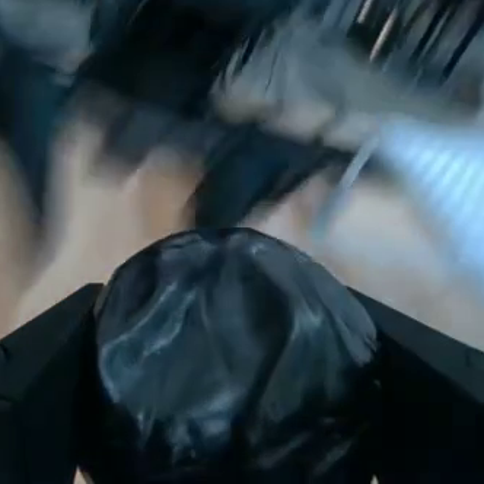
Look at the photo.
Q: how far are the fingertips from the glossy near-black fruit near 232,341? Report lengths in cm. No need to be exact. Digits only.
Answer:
3
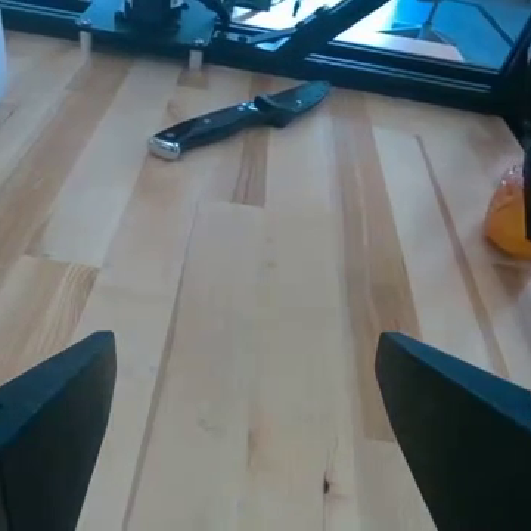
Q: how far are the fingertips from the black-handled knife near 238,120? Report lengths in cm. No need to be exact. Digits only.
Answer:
30
